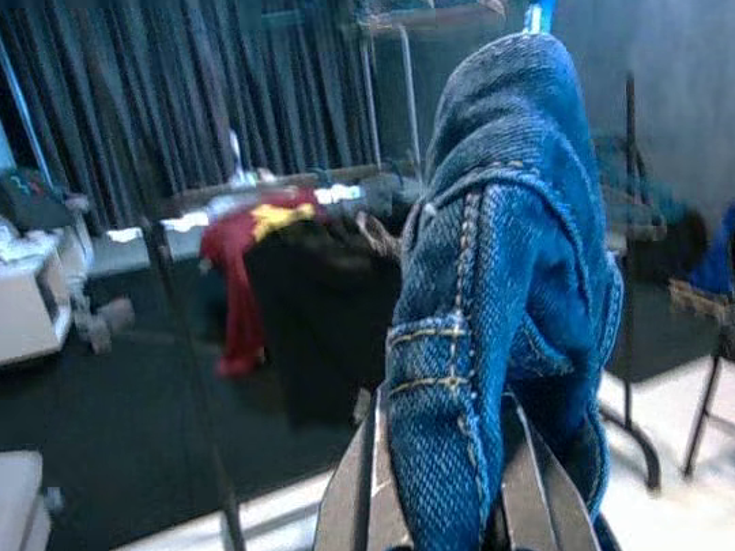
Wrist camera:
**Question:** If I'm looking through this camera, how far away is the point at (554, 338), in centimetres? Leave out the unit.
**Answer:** 9.7

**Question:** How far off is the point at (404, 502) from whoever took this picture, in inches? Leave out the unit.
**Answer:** 2.6

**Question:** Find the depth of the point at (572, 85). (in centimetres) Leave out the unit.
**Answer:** 11.4

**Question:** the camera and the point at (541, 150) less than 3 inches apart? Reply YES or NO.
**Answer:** NO

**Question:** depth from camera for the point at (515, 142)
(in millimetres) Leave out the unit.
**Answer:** 91

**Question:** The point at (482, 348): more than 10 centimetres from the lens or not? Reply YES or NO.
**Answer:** NO

